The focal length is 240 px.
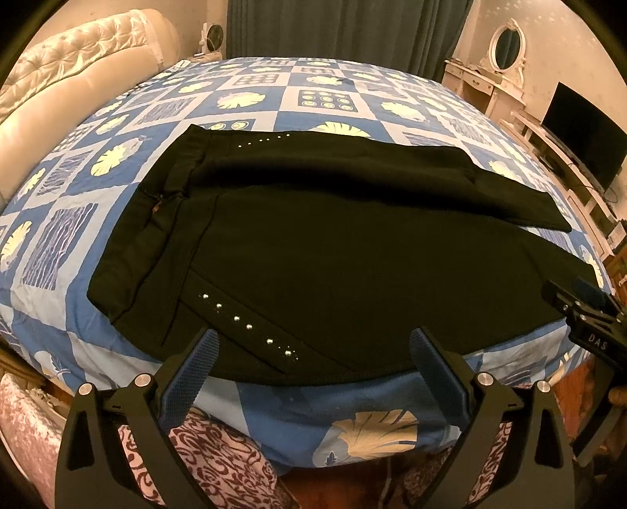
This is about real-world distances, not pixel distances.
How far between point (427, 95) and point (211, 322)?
1145 mm

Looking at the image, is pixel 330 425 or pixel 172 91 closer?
pixel 330 425

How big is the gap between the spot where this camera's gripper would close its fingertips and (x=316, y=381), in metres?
0.053

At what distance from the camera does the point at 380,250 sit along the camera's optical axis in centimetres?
22.8

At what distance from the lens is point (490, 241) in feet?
0.858

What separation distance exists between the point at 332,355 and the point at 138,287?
0.176 meters

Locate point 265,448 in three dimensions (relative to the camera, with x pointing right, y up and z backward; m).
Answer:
(-0.046, -0.177, -0.172)

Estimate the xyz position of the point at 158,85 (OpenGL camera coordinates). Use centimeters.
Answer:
(-72.3, 81.9, -70.5)

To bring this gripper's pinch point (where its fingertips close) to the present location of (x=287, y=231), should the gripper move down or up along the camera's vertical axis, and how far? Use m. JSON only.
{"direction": "up", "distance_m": 0.063}

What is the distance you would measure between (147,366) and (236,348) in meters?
0.086

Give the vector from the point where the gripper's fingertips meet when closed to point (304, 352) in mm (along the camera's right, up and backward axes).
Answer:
(-7, -31, -32)

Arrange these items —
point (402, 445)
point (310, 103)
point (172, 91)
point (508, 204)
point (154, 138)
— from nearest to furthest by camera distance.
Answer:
point (402, 445) < point (508, 204) < point (154, 138) < point (310, 103) < point (172, 91)

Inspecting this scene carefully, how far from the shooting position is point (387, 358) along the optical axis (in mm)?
167

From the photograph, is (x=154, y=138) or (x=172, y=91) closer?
(x=154, y=138)

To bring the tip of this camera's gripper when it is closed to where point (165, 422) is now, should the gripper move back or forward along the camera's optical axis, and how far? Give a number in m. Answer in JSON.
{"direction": "back", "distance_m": 0.077}

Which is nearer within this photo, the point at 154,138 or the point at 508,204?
the point at 508,204

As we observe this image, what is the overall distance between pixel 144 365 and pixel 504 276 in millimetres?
394

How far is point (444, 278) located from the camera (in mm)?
219

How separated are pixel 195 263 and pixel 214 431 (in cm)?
15.5

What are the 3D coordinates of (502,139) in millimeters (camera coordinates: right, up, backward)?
(727, 470, -621)

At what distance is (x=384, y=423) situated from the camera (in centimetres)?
19.5

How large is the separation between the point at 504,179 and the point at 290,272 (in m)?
0.500

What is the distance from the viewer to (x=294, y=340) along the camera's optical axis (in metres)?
0.168

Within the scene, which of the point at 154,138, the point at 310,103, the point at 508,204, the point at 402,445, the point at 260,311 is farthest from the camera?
the point at 310,103

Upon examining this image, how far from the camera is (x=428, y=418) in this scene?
18.8 centimetres

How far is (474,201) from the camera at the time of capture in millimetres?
288

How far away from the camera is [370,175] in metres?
0.270
